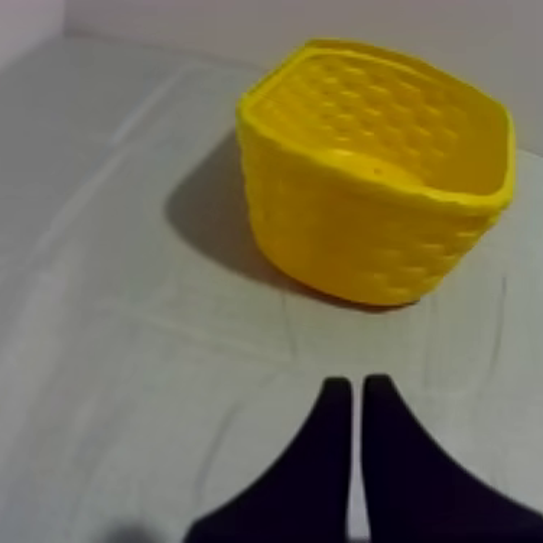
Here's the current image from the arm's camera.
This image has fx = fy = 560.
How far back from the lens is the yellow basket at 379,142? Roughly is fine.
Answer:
54 centimetres
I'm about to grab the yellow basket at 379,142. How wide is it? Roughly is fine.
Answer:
17 centimetres
